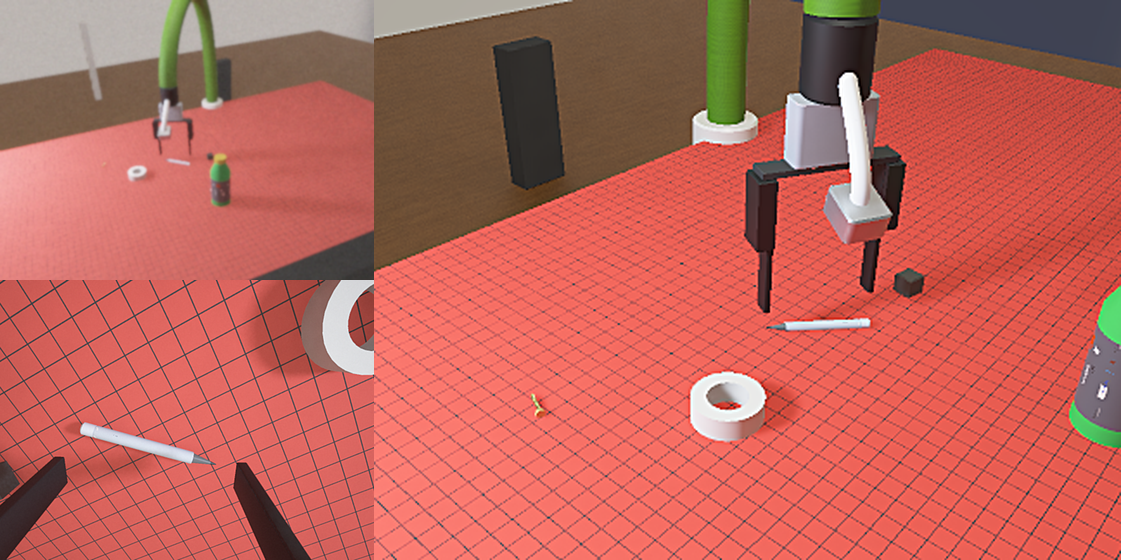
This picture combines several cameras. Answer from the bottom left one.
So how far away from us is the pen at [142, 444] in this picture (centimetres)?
13.8 centimetres

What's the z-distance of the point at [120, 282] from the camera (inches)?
4.6 inches

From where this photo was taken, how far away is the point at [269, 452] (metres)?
0.154 metres

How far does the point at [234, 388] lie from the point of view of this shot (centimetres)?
13.8 centimetres

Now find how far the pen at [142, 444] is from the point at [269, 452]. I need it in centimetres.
8.7 centimetres

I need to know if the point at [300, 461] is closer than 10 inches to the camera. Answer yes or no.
yes

